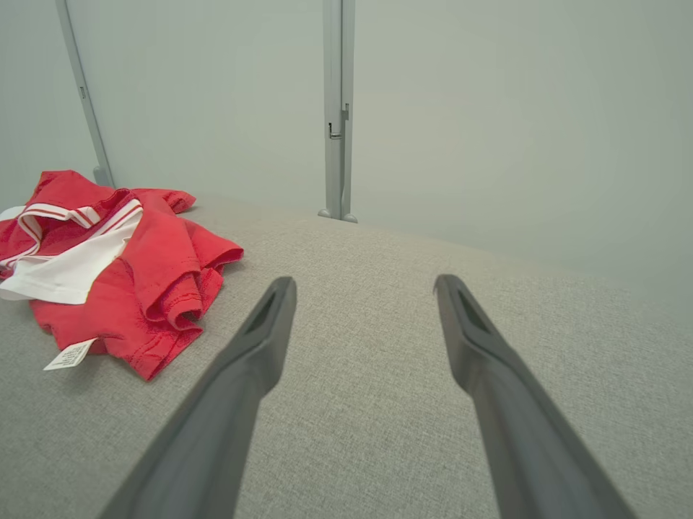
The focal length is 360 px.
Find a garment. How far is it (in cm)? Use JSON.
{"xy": [114, 264], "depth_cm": 31.6}
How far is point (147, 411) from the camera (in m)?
0.235
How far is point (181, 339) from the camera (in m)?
0.281
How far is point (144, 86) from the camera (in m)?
0.993
